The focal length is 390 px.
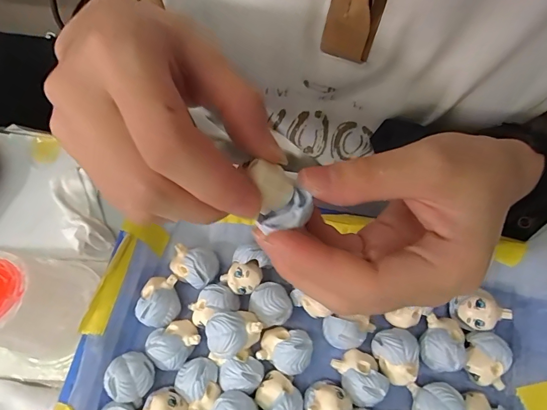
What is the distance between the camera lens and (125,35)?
0.12m

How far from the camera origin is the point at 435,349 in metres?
0.20

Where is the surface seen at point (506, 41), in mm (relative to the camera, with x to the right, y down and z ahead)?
(115, -81, 192)

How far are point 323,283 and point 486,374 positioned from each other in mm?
126

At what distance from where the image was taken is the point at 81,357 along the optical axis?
0.20 metres

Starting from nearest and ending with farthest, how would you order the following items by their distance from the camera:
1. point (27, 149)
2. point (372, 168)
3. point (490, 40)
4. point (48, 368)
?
1. point (372, 168)
2. point (490, 40)
3. point (48, 368)
4. point (27, 149)

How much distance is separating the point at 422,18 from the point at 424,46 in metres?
0.01

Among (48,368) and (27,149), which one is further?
(27,149)

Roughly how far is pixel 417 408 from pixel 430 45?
0.18 m

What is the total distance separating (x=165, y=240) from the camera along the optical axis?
0.25m

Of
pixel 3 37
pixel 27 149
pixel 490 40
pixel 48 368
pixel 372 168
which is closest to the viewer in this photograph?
pixel 372 168

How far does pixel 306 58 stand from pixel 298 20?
0.068 feet

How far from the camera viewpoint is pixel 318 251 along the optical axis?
137mm

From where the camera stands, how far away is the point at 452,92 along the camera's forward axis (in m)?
0.21

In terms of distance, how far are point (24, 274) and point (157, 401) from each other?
89 mm

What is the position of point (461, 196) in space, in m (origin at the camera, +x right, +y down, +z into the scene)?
(0.075, -0.003, 0.154)

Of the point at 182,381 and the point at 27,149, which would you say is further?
the point at 27,149

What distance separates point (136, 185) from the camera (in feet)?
0.41

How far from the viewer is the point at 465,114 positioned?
228 millimetres

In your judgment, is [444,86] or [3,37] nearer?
[444,86]

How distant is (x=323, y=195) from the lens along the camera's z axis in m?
0.15

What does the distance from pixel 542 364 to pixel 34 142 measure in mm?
353

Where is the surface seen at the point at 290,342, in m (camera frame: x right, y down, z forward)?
(0.009, 0.073, 0.206)
